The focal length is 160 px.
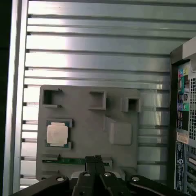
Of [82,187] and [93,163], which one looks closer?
[82,187]

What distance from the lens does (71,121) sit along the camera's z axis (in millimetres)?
336

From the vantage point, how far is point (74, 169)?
0.341 metres

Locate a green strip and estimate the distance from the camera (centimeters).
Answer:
(70, 161), 33.1 centimeters

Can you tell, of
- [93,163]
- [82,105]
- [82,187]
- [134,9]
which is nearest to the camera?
[82,187]

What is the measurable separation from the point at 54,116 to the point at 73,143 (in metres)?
0.072

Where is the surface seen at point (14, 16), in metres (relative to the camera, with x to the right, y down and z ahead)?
(-0.189, -0.185, 0.350)

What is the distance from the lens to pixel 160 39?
0.376 metres

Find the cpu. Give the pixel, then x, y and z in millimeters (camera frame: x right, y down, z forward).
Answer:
(57, 134), at (-84, 76, 329)

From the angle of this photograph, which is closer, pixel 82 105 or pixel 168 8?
pixel 82 105

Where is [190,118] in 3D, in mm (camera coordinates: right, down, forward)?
(170, 38, 313)

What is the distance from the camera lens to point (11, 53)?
13.68 inches

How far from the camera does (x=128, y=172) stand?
34.4 centimetres

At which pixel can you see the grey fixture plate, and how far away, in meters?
(89, 122), 0.350 meters

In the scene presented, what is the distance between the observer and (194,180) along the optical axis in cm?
32.1

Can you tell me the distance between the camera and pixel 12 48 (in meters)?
0.348

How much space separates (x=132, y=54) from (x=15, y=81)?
268mm

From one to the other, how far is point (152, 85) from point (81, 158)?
223 mm

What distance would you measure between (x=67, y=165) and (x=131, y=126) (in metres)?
0.199

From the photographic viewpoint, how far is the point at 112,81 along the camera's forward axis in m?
0.365
